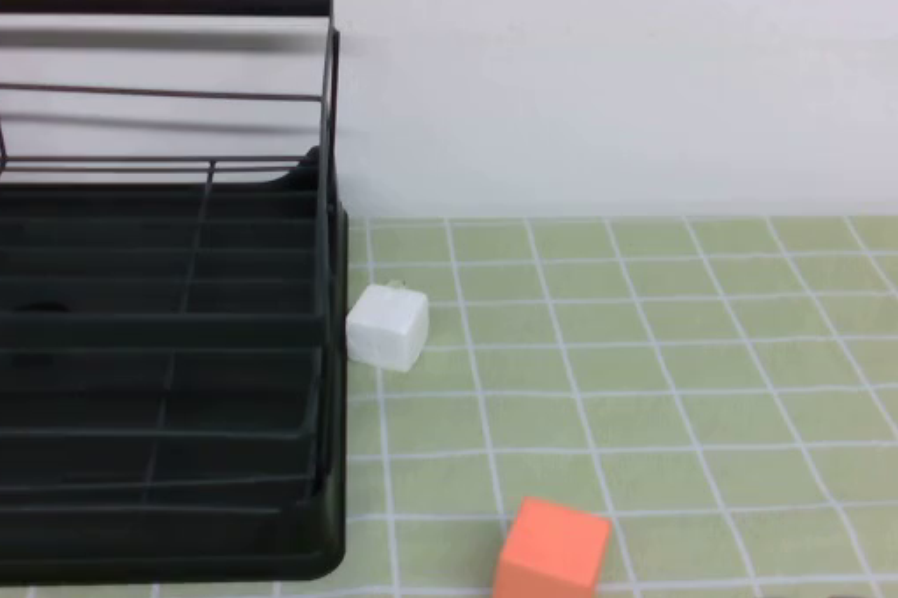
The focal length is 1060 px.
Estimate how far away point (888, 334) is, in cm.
54.6
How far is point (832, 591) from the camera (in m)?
0.42
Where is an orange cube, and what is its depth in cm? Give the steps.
Location: (551, 567)
Edges: (498, 555), (597, 581)
Span in pixels = sqrt((597 - 498)**2 + (581 - 555)**2) = 102 px
Actual span ~ 3.6 cm
Depth = focal length * actual span / span in pixels = 1060 * 3.6 / 102 = 37.4 cm
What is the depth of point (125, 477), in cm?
42.7
